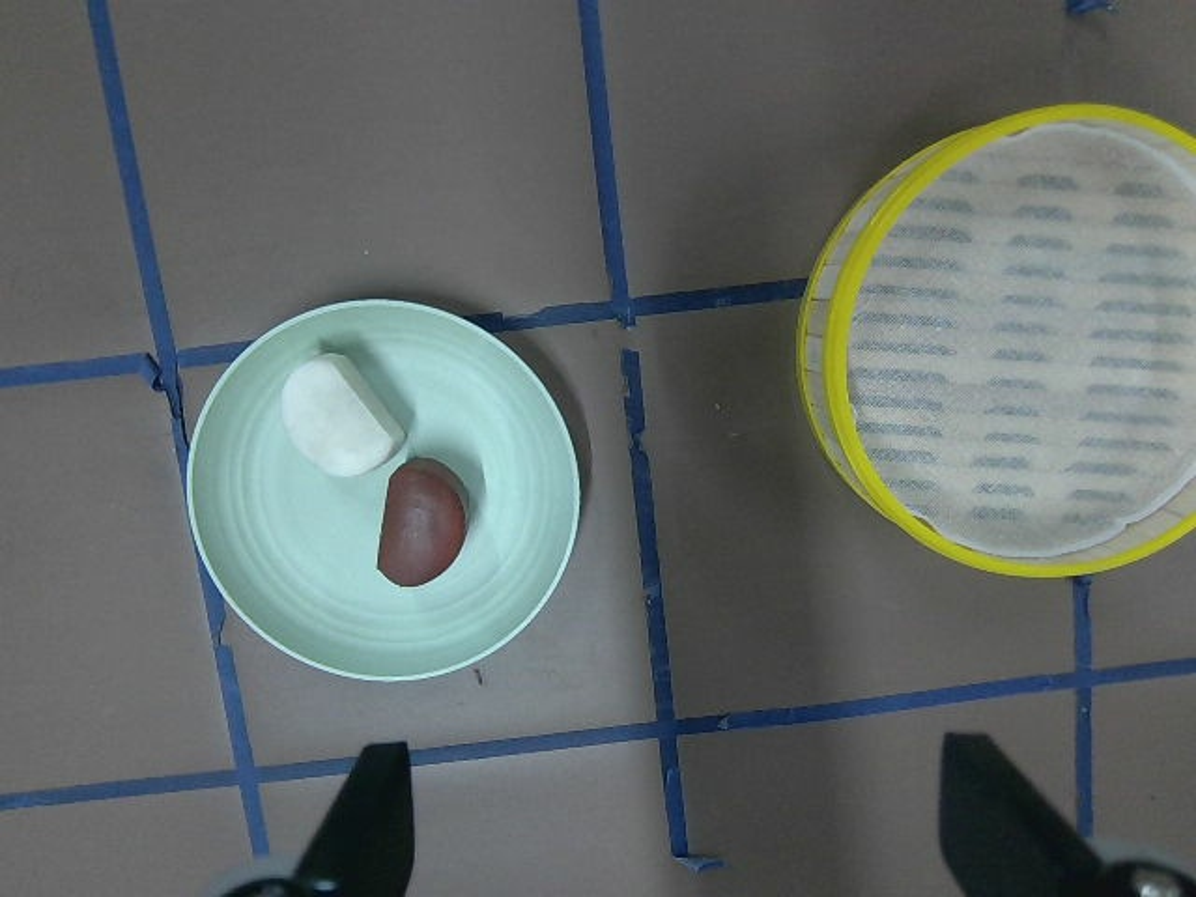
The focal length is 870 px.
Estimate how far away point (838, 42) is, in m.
0.437
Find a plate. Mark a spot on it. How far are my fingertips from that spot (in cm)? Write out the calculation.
Where the fingertips would meet: pixel (670, 762), depth ~ 16.0 cm
Plate: pixel (284, 531), depth ~ 46.7 cm
Ahead = object depth - fingertip depth = 46.7 - 16.0 = 30.7 cm
Right of the fingertips ~ -18.4 cm
Down from the fingertips ~ -1.5 cm
Straight-line distance = sqrt(ahead**2 + right**2 + down**2) = sqrt(30.7**2 + (-18.4)**2 + (-1.5)**2) = 35.8 cm
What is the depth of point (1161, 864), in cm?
51.8
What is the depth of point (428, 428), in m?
0.463
